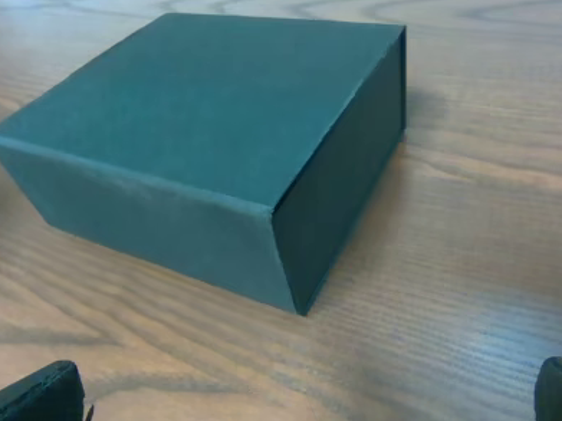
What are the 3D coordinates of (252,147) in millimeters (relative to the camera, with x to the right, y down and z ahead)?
(-14, -31, 229)

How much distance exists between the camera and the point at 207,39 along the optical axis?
33.0 centimetres

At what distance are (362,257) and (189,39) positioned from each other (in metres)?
0.20

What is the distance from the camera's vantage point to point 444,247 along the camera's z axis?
272 mm

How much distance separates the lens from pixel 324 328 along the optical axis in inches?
9.88

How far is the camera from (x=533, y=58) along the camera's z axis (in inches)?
15.37

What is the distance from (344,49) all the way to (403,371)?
0.19 m

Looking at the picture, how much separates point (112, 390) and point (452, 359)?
0.18m

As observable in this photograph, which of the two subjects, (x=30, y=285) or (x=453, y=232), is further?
(x=30, y=285)

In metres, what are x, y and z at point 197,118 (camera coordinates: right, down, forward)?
(-0.045, -0.050, 0.256)

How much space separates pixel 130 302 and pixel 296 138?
0.494 ft

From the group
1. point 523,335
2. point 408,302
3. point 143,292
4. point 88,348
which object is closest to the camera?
point 523,335

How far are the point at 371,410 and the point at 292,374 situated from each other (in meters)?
0.04

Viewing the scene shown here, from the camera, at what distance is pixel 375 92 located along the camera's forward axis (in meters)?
0.27

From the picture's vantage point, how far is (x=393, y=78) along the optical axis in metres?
0.29

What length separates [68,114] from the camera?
286mm

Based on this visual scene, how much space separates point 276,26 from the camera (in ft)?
1.08

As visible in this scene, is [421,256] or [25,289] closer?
[421,256]

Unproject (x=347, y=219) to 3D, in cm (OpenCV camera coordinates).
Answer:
(4.0, 0.5, 28.0)

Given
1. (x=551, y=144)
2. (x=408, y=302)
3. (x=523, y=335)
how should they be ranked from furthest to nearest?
(x=551, y=144), (x=408, y=302), (x=523, y=335)

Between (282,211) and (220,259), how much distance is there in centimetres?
5.5

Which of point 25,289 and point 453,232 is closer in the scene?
point 453,232

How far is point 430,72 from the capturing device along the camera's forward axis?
405 millimetres
